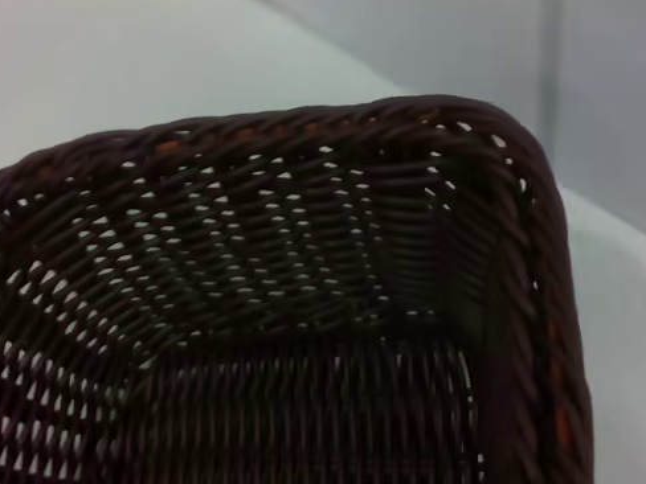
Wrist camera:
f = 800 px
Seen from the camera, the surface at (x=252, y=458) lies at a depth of 11.6 inches.
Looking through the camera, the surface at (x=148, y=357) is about 12.8 inches away.
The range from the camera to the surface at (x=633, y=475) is 10.8 inches.
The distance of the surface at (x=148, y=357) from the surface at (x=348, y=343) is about 3.2 inches.
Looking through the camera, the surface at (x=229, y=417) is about 12.0 inches away.
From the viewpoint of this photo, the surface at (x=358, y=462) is 11.3 inches away.
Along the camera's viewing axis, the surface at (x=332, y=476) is 11.2 inches out.
